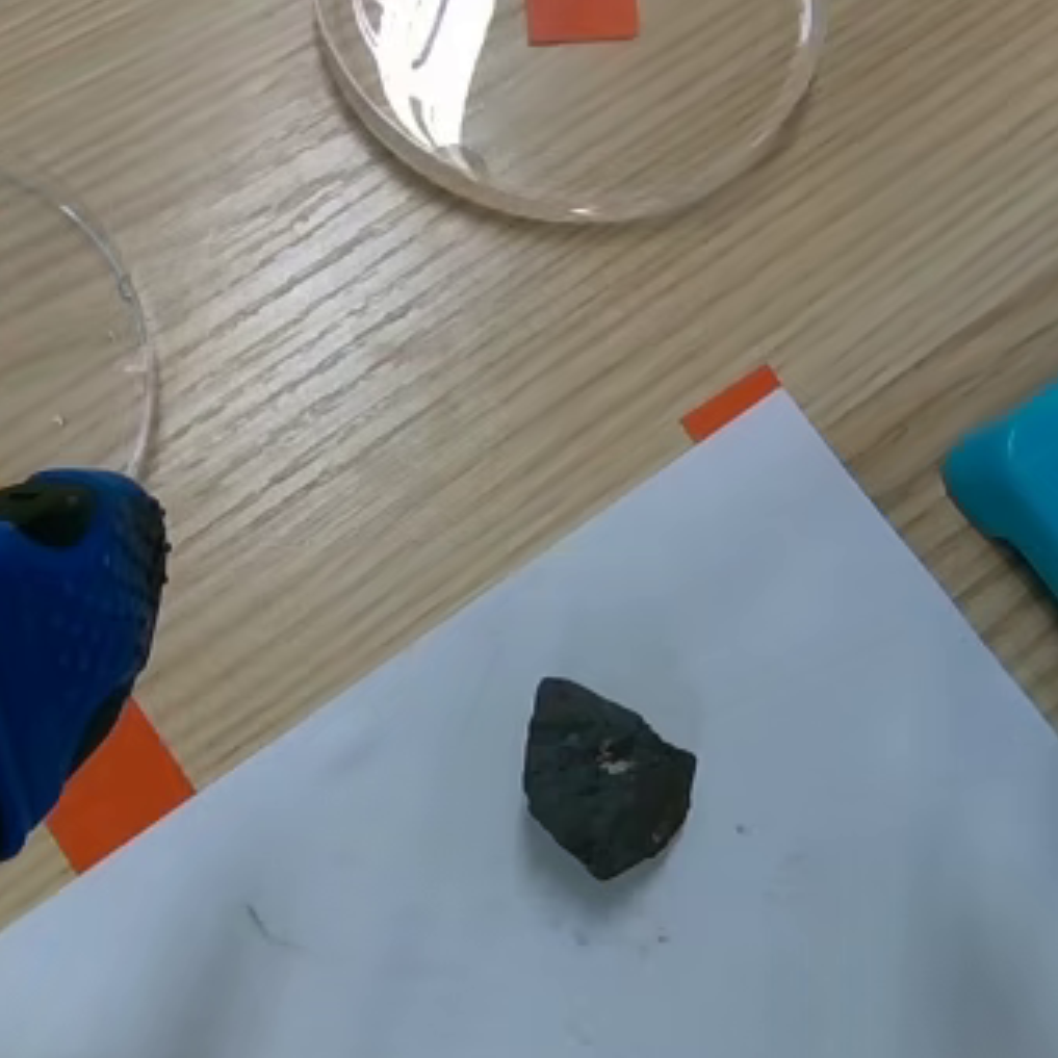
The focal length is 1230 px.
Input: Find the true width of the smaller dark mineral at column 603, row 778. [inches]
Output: 1.0 inches
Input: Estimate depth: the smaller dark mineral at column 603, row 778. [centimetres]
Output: 17.5 centimetres
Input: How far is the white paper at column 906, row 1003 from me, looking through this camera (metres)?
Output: 0.183 metres
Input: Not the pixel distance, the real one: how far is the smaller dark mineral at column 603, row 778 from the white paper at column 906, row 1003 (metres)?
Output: 0.059 metres
